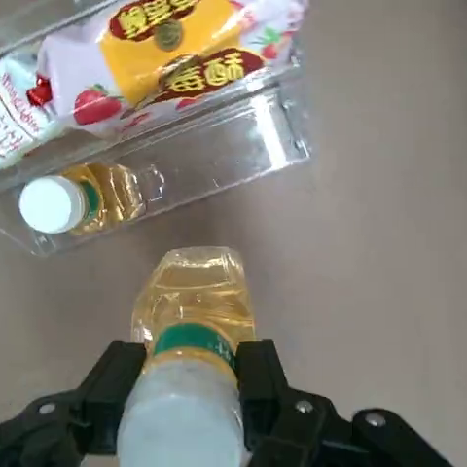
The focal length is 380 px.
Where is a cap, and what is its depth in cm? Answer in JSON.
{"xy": [52, 201], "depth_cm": 26.0}
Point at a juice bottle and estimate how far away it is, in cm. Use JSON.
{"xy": [94, 197], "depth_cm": 30.0}
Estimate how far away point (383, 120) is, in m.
0.387
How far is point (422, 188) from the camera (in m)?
0.398
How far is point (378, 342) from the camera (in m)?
0.433
